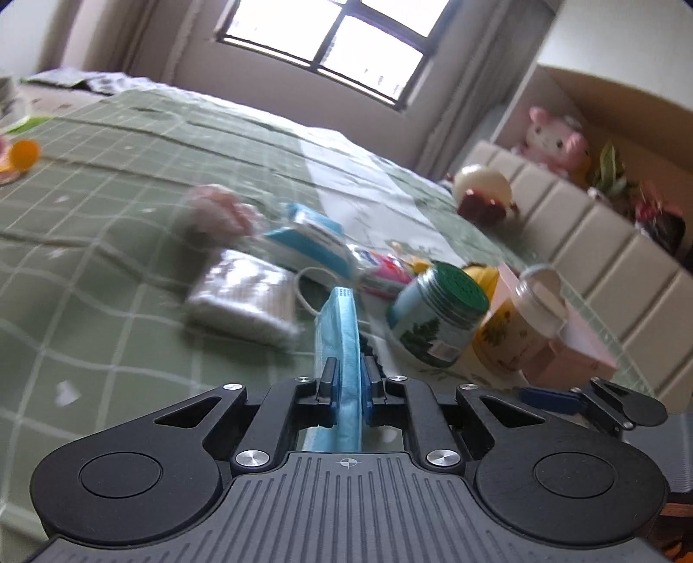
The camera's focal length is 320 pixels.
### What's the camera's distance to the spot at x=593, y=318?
28.7 inches.

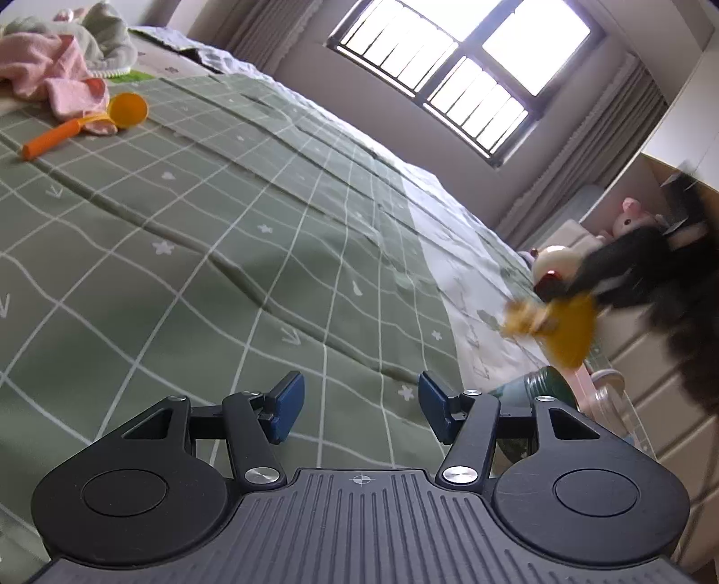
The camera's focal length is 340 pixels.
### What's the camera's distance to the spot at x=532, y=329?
11.6 inches.

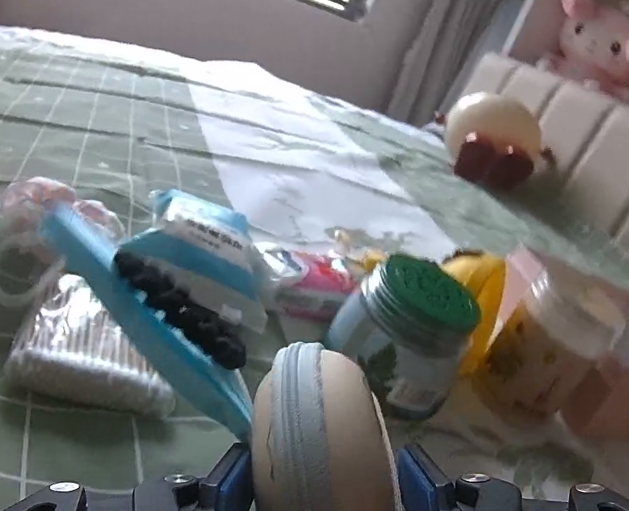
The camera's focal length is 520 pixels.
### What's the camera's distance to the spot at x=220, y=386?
6.3 inches.

